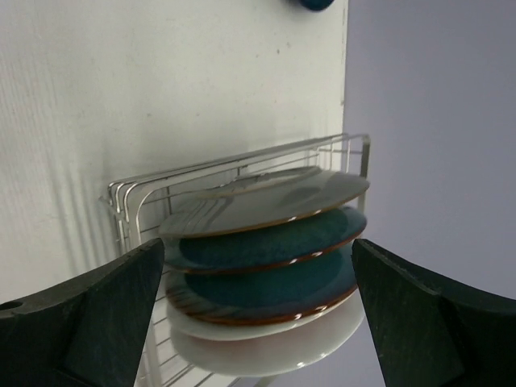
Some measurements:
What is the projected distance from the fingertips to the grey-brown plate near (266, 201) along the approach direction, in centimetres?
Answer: 8.3 centimetres from the fingertips.
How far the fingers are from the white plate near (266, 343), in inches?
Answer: The gap is 6.1 inches.
